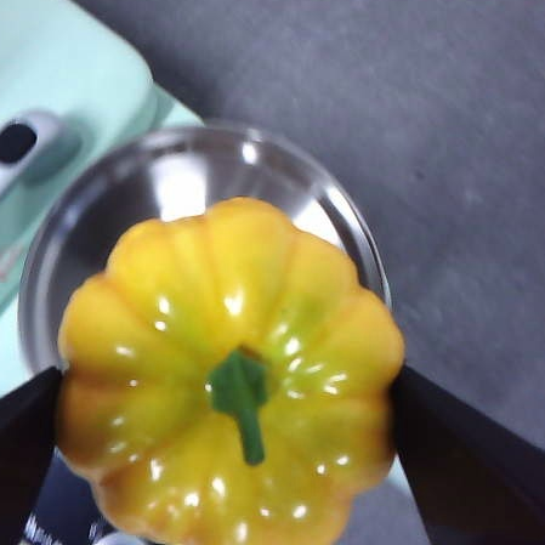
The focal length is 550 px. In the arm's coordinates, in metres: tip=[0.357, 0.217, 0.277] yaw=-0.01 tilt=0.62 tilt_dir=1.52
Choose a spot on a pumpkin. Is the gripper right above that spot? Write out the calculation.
Pumpkin: pixel (231, 368)
Where the gripper would land: (227, 383)
Gap right in the image ≈ -0.001 m
Gap up in the image ≈ 0.002 m
Image right, in the arm's axes = (cos(yaw), sin(yaw)) = (cos(-0.01), sin(-0.01)) = (1.000, -0.010)
Image up, in the arm's axes = (-sin(yaw), cos(yaw)) = (0.010, 1.000)
Move = gap right × image right + gap up × image up = -0.001 × (1.000, -0.010) + 0.002 × (0.010, 1.000) = (-0.001, 0.002) m
Goal = tip + move = (0.357, 0.217) + (-0.001, 0.002) = (0.356, 0.219) m
Distance to move = √((-0.001)² + 0.002²) = 0.002 m
Lined up (within 0.02 m)? 0.002 < 0.02, so yes
